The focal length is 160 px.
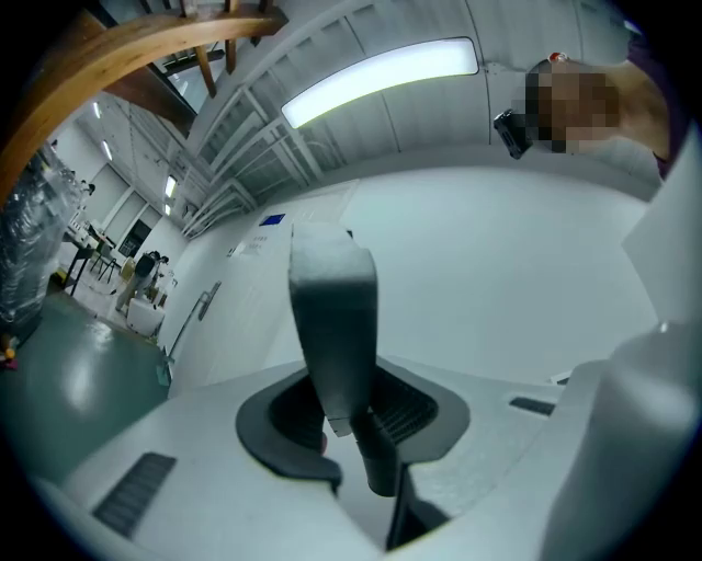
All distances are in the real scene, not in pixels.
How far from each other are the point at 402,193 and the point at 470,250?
1.747ft

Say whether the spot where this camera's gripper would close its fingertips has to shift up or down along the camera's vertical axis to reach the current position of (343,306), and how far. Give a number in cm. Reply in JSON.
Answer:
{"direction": "up", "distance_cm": 4.2}

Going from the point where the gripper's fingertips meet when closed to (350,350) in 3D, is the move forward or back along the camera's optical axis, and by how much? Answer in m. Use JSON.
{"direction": "back", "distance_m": 0.042}

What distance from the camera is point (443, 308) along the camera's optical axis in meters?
0.484

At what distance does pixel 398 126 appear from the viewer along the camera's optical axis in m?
1.020

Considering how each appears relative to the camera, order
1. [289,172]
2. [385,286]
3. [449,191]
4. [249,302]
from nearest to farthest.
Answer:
[385,286]
[449,191]
[249,302]
[289,172]

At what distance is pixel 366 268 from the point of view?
0.065m

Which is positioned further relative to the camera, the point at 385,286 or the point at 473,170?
the point at 473,170

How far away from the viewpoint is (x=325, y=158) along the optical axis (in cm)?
147.4

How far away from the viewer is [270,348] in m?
0.655

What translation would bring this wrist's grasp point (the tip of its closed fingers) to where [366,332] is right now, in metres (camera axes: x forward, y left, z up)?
(-0.044, 0.001, 0.030)

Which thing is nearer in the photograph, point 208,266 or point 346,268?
point 346,268

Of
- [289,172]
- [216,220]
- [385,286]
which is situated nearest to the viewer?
[385,286]

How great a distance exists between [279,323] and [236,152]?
1.919 meters

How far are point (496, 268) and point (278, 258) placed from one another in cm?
109.8

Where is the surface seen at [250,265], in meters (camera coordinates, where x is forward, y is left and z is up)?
(1.083, 0.709, 0.078)

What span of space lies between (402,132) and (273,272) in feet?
4.750

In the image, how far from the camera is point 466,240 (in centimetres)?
57.2

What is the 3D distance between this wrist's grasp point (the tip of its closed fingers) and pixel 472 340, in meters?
0.473

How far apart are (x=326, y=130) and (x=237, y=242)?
1.462 metres

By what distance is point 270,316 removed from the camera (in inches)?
29.76

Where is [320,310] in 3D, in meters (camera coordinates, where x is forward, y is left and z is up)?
(0.062, 0.011, -0.013)

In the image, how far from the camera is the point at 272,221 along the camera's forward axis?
1.321 metres

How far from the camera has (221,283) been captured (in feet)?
3.810

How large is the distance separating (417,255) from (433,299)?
19.6 centimetres

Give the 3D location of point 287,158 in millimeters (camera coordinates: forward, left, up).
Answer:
(1338, 592, 1139)

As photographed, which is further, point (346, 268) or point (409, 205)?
point (409, 205)
